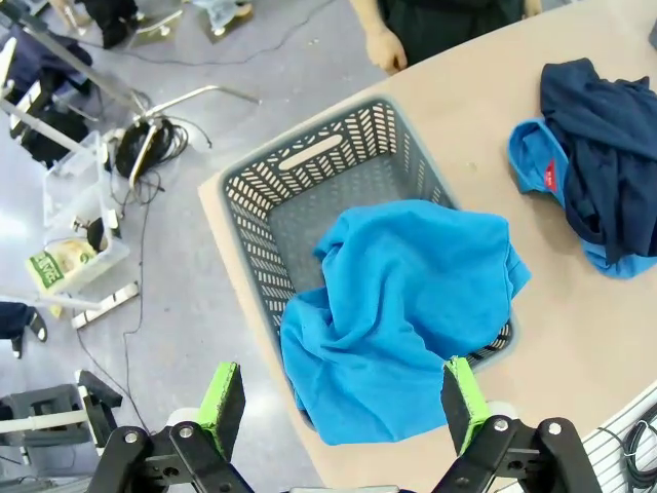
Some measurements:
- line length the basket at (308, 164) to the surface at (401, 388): 29.0 centimeters.
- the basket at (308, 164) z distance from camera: 45.8 centimeters.
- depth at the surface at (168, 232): 158.9 centimeters.
